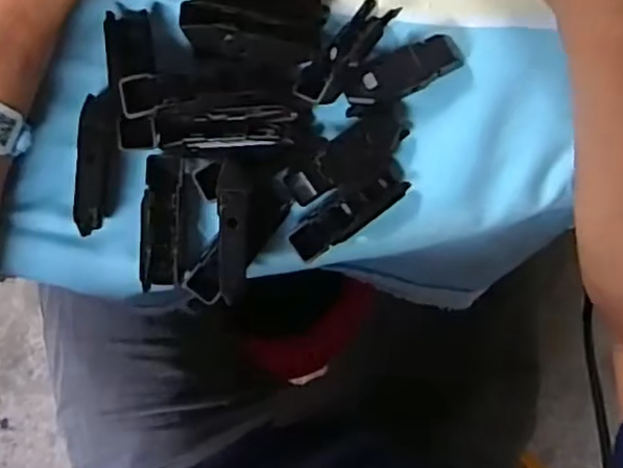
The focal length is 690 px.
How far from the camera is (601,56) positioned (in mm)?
297

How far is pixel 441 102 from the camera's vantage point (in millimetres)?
360

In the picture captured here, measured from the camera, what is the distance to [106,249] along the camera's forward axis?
34.4cm

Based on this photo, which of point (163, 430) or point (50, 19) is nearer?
point (50, 19)

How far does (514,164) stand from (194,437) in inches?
14.97

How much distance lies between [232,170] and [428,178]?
107mm

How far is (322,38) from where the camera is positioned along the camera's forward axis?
1.140ft

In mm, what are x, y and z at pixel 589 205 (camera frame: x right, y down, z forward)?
(140, -14, 346)

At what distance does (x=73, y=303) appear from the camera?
0.597m

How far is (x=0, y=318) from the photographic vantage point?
3.757ft

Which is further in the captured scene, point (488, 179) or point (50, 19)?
point (488, 179)

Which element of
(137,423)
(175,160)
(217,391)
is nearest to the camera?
(175,160)

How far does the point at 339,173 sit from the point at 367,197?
19 mm

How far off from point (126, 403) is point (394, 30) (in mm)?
404

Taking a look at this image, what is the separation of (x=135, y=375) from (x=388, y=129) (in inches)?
14.33

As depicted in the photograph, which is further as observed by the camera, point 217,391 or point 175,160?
point 217,391

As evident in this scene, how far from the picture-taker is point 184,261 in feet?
1.129

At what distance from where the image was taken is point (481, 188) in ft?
1.199

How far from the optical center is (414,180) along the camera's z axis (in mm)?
359

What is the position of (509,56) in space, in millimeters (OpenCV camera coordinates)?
(104, -93, 361)

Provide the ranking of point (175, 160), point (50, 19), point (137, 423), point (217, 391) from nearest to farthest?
point (50, 19)
point (175, 160)
point (137, 423)
point (217, 391)

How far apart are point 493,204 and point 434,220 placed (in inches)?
1.33

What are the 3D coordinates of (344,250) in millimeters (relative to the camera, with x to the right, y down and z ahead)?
(17, 8, 357)
